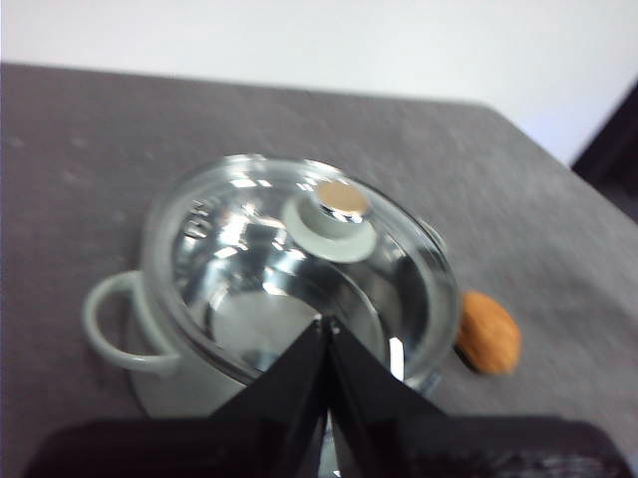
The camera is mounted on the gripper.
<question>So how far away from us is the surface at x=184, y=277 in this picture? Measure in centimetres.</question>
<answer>34.7 cm, roughly.</answer>
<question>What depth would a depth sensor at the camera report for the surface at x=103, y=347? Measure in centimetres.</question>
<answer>Looks like 25.4 cm.</answer>
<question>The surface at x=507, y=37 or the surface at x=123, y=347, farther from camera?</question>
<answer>the surface at x=507, y=37</answer>
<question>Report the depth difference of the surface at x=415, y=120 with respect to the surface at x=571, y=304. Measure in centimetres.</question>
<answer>The surface at x=415, y=120 is farther by 29.0 cm.</answer>
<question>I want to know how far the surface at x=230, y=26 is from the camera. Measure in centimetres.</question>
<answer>I'd estimate 74.0 cm.</answer>
